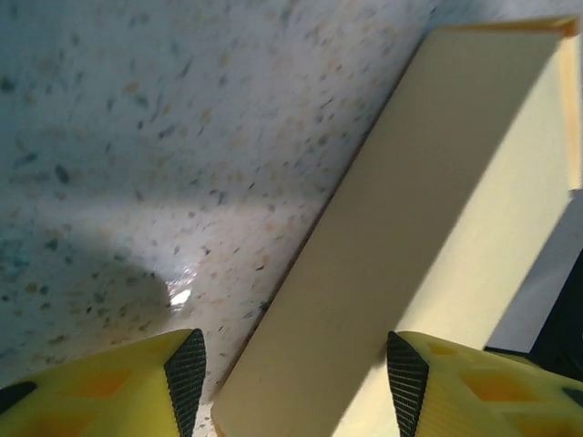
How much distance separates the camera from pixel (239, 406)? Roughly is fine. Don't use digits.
four inches
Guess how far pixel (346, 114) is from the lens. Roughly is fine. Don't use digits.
four inches
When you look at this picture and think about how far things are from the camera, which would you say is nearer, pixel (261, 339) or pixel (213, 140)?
pixel (213, 140)
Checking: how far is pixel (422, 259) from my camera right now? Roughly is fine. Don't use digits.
four inches
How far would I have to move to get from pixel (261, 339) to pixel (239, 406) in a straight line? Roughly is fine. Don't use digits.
one inch
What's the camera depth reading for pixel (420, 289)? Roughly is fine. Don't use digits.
four inches
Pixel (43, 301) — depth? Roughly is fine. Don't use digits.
three inches
